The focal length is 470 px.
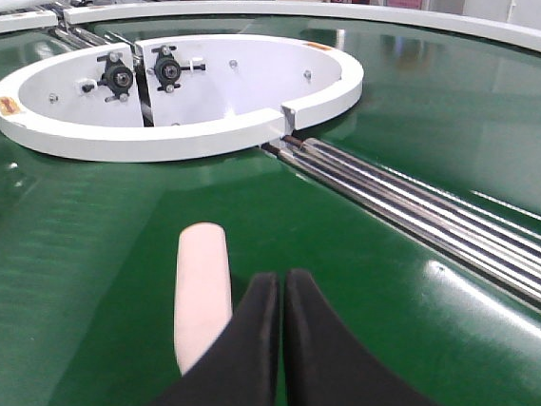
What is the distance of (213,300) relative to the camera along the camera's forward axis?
1.040 ft

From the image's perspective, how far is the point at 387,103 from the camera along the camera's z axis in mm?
818

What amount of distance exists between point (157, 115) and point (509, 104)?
29.50 inches

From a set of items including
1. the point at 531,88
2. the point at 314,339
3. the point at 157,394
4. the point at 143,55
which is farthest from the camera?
the point at 143,55

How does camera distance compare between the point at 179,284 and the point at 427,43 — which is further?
the point at 427,43

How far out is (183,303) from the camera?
31.8 cm

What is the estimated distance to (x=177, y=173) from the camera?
1.952 feet

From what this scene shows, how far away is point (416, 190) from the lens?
1.823ft

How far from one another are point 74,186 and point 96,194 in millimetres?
37

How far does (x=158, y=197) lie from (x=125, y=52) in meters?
0.595

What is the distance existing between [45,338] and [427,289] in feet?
1.021

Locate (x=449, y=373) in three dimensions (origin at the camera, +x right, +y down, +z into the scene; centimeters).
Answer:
(12.6, 12.0, 33.6)

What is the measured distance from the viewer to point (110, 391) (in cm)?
32.9

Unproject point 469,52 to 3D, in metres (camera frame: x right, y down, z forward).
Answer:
(0.470, -0.356, 1.106)

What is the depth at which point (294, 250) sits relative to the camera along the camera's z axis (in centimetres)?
45.8

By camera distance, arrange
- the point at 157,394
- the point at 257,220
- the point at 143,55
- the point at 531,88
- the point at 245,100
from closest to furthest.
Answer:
the point at 157,394, the point at 257,220, the point at 531,88, the point at 143,55, the point at 245,100

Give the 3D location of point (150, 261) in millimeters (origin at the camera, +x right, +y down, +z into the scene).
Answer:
(-112, 55, 448)

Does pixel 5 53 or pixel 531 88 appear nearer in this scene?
pixel 531 88

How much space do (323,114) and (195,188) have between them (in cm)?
25.7

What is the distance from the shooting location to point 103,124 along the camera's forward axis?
1.009 meters

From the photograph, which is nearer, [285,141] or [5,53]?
[285,141]

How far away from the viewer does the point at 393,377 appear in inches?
2.82

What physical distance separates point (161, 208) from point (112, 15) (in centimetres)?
117.7
